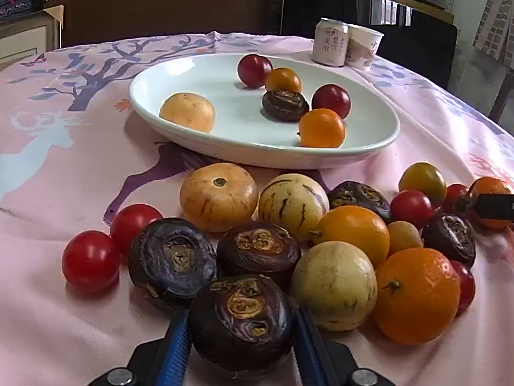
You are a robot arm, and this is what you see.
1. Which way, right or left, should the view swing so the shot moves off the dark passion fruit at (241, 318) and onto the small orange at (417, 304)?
Right.
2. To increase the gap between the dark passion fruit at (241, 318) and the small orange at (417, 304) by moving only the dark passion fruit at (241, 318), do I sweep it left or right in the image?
Left.
